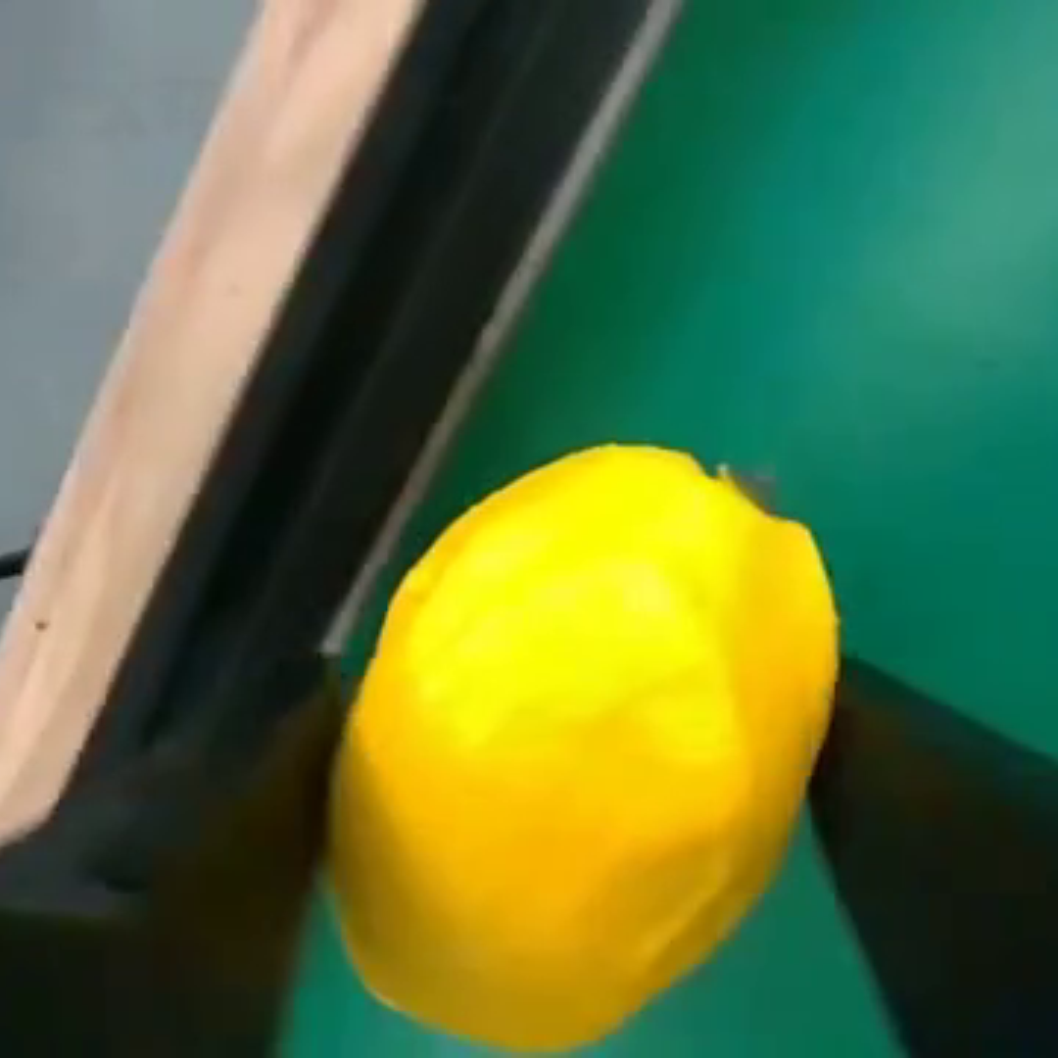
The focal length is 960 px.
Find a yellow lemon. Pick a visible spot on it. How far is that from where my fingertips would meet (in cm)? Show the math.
Where the fingertips would meet: pixel (576, 704), depth ≈ 11.0 cm
Yellow lemon: pixel (589, 721), depth ≈ 8.0 cm
Ahead = object depth - fingertip depth = 8.0 - 11.0 = -3.0 cm
Right of the fingertips ≈ -0.2 cm
Down from the fingertips ≈ -0.4 cm
Total distance = √(ahead² + right² + down²) = √((-3.0)² + (-0.2)² + (-0.4)²) = 3.0 cm
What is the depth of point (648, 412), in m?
0.118
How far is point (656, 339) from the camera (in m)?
0.116
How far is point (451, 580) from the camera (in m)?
0.085
